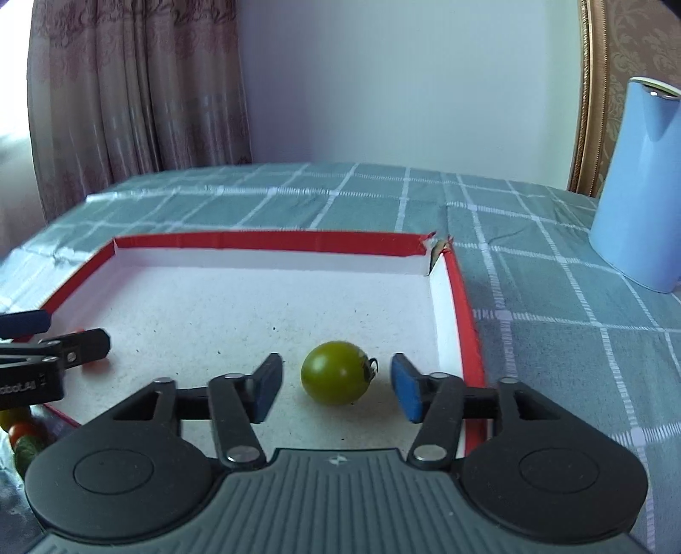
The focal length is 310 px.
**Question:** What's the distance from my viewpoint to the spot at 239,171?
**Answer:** About 54.8 cm.

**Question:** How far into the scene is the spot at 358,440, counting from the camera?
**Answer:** It's about 14.2 cm away.

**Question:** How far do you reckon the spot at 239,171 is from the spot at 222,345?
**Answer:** Estimated: 44.4 cm.

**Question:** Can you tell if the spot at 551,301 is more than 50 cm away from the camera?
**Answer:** Nope

